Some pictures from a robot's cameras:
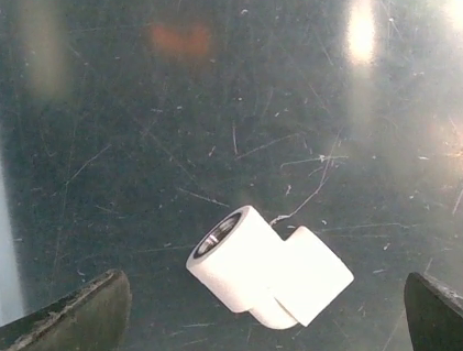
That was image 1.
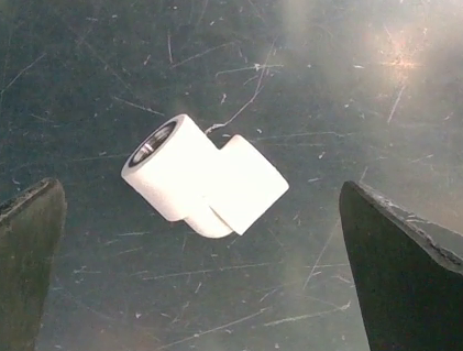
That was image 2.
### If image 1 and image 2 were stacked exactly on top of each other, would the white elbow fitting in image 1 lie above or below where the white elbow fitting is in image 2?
below

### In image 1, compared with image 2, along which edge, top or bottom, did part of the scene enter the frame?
top

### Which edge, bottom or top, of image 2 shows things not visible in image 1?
bottom

